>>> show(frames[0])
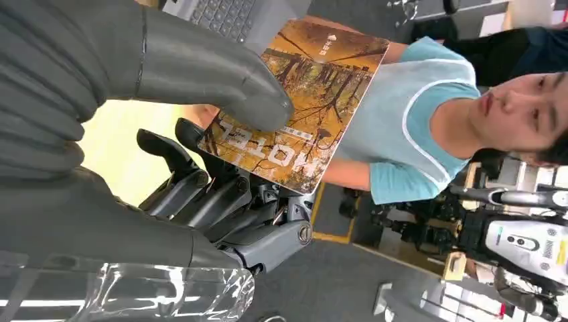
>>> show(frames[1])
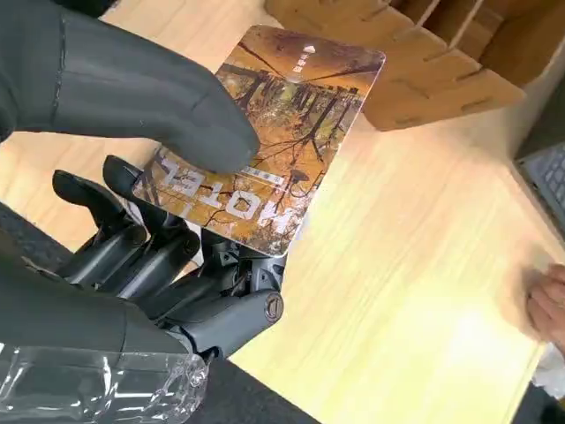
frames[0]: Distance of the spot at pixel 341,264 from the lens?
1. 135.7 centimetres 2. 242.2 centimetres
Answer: 2. 242.2 centimetres
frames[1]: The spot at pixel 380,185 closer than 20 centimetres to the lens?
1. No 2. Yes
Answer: 1. No
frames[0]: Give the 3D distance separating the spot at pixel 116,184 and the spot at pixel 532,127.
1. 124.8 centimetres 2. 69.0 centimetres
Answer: 2. 69.0 centimetres
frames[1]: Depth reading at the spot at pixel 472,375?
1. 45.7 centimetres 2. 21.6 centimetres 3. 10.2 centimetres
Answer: 1. 45.7 centimetres
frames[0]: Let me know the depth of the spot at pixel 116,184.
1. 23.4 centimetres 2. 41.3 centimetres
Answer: 2. 41.3 centimetres
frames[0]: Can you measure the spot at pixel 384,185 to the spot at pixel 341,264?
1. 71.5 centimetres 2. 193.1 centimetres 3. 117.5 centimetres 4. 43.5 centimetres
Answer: 2. 193.1 centimetres
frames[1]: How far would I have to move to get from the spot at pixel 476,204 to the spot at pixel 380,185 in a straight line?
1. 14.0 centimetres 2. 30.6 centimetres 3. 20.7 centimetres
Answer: 1. 14.0 centimetres
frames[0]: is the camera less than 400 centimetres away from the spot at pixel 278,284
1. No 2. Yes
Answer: 2. Yes
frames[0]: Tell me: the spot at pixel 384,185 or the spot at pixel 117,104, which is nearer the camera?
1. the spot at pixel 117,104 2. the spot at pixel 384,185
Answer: 1. the spot at pixel 117,104
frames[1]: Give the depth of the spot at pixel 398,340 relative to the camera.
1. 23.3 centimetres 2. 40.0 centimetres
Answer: 2. 40.0 centimetres
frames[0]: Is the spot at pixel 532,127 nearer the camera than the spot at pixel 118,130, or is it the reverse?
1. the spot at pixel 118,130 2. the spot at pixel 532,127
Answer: 1. the spot at pixel 118,130
